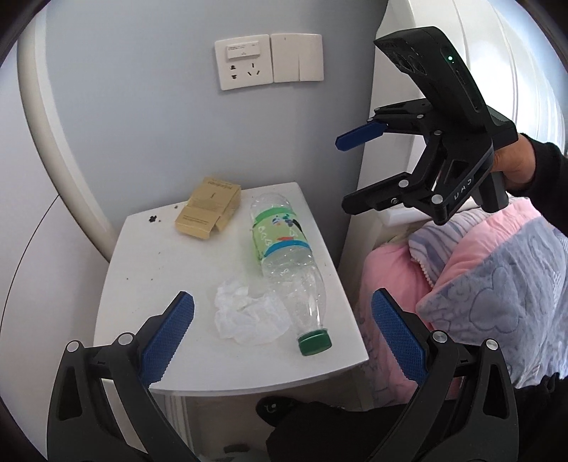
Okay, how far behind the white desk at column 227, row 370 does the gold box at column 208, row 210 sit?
around 5.4 inches
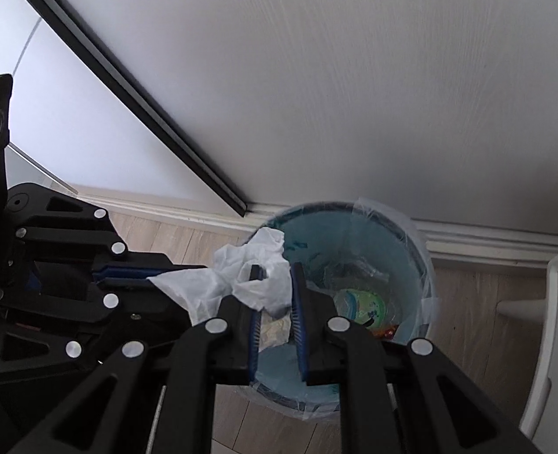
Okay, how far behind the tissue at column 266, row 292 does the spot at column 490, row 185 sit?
around 6.6 inches
